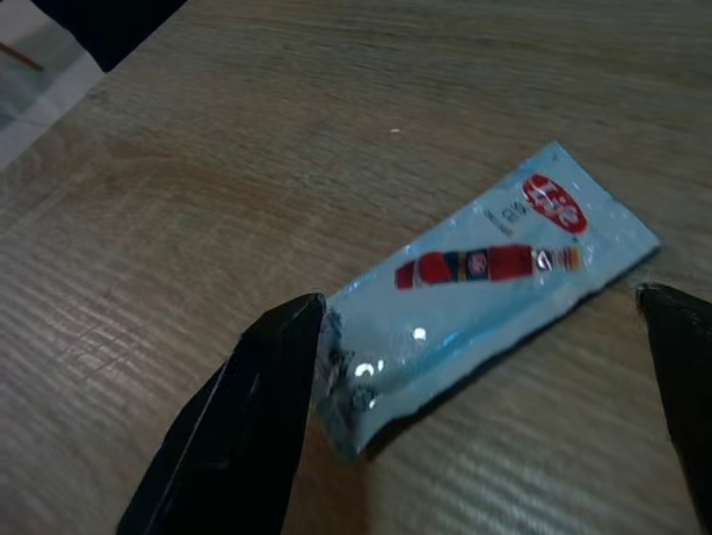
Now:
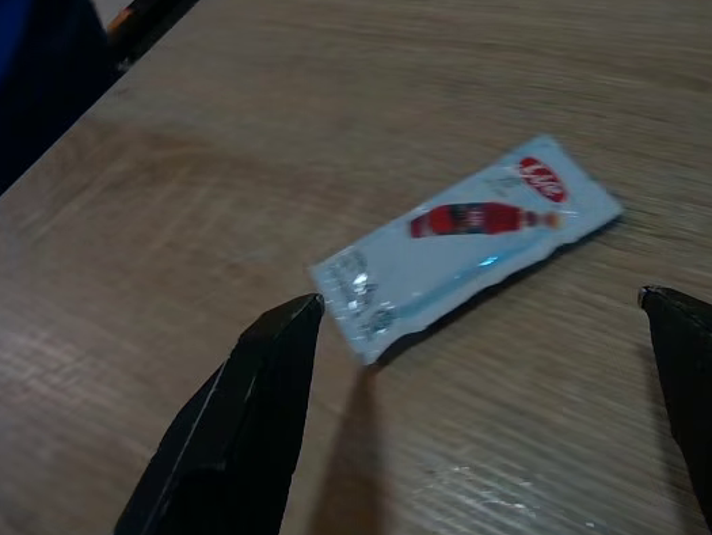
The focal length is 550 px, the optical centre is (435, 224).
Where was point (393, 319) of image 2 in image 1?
moved
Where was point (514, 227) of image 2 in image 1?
moved
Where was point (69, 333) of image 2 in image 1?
out of view
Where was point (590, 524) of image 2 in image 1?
out of view
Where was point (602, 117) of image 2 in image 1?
[607, 124]
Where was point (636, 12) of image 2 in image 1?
[659, 0]
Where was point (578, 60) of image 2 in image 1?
[584, 57]
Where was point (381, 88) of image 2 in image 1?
[359, 91]
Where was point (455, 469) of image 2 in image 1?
out of view
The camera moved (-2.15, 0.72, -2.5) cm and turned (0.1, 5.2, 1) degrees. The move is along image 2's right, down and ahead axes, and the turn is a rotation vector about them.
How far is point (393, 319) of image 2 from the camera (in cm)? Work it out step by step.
In image 1: it moved, so can't triangulate
Depth by eye: about 13.6 cm
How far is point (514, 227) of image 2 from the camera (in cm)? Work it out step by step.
In image 1: it moved, so can't triangulate
Depth by eye: about 14.7 cm
